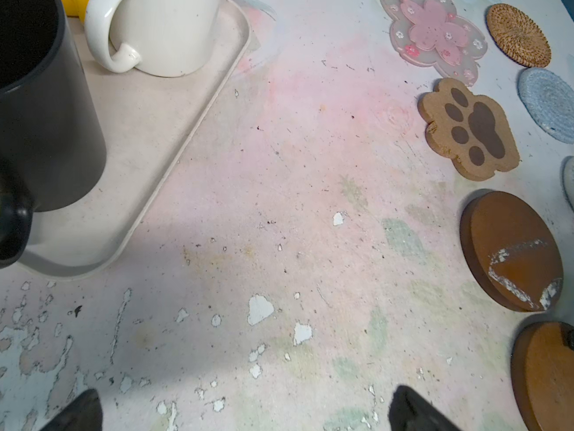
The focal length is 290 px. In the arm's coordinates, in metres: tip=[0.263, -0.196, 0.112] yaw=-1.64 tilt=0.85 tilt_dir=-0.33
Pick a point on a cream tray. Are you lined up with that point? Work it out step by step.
Cream tray: at (154, 133)
Spot straight below the gripper: (199, 364)
Gap right in the image ~ -0.044 m
Gap up in the image ~ 0.152 m
Image right, in the arm's axes = (cos(yaw), sin(yaw)) = (cos(-1.64), sin(-1.64)) = (-0.069, -0.998)
Image up, in the arm's axes = (-sin(yaw), cos(yaw)) = (0.998, -0.069)
Move = gap right * image right + gap up * image up = -0.044 * (-0.069, -0.998) + 0.152 * (0.998, -0.069) = (0.155, 0.033) m
New position = tip + move = (0.263, -0.196) + (0.155, 0.033) = (0.418, -0.163) m
Length of the move = sqrt(0.155**2 + 0.033**2) = 0.158 m
Lined up (within 0.02 m)? 0.158 >= 0.02, so no
